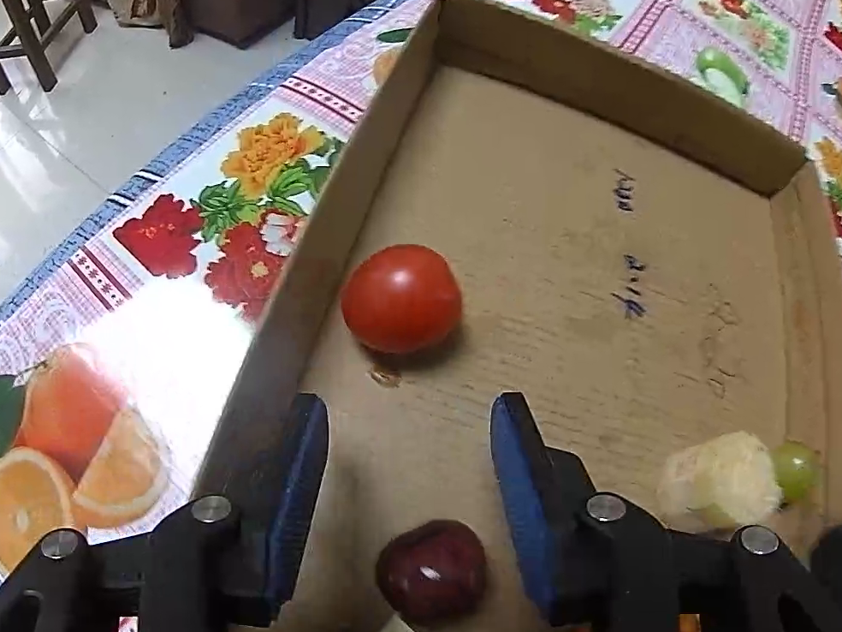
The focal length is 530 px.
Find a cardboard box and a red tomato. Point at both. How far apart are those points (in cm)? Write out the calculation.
Cardboard box: at (569, 175), depth ~ 21.6 cm
Red tomato: at (402, 299), depth ~ 14.6 cm
Difference across the image ~ 8.6 cm
Depth difference = 21.6 - 14.6 = 7.0 cm
Total distance = sqrt(difference across the image**2 + depth difference**2) = sqrt(8.6**2 + 7.0**2) = 11.1 cm
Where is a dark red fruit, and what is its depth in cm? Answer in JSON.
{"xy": [431, 569], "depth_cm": 11.6}
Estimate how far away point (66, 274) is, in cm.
17.1
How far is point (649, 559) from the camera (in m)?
0.063
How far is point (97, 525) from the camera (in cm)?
13.2
